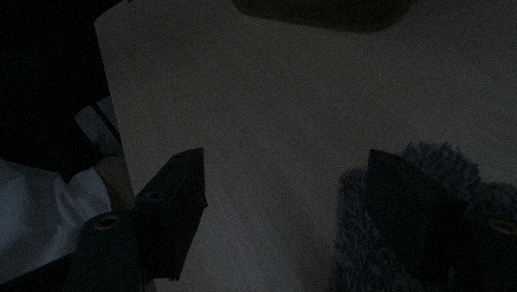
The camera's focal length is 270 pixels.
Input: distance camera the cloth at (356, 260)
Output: 11.9 centimeters
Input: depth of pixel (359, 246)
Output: 12.1 centimeters
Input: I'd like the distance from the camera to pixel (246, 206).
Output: 17.6 centimeters
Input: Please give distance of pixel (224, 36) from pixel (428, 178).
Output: 28.2 centimeters
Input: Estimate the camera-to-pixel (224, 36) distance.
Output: 30.7 centimeters
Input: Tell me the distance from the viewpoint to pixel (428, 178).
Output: 7.2 centimeters
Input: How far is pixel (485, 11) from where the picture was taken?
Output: 19.8 centimeters
